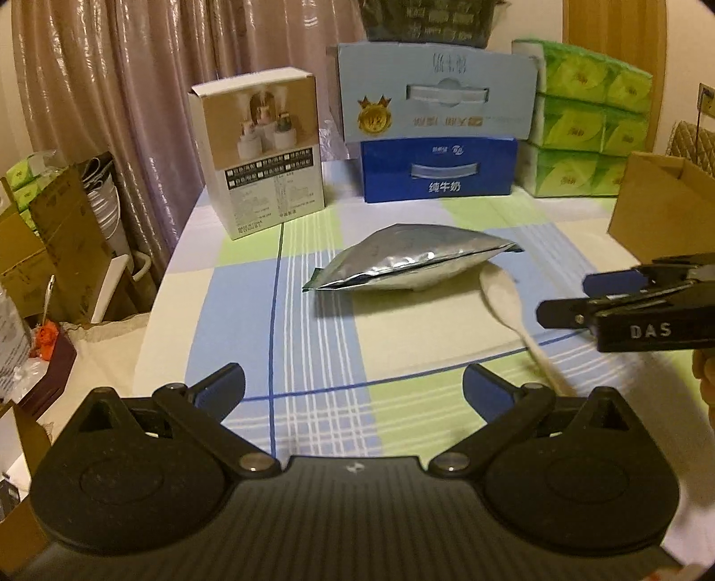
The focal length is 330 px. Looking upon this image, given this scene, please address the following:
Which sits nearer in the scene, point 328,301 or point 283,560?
point 283,560

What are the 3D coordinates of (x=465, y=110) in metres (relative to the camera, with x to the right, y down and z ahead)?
(0.143, -0.226, 0.372)

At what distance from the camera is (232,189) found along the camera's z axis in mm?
353

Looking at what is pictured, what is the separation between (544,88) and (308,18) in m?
1.102

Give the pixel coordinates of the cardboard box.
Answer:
(662, 206)

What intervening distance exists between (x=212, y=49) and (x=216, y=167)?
104.6 centimetres

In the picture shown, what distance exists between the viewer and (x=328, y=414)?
220 millimetres

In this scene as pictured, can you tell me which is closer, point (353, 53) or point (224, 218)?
point (353, 53)

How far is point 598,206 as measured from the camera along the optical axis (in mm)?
435

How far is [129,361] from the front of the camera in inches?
23.09

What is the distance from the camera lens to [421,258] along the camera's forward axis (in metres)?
0.270

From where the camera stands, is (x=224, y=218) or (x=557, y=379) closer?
(x=557, y=379)

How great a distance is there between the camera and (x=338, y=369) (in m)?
0.249

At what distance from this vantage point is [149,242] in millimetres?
1312

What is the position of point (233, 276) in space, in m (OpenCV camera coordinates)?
(-0.129, -0.009, 0.338)

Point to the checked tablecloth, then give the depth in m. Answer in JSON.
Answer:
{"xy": [313, 358], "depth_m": 0.258}

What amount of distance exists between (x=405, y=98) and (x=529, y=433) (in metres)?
0.388

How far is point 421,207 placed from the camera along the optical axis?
0.433 meters

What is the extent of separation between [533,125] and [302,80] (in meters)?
0.327
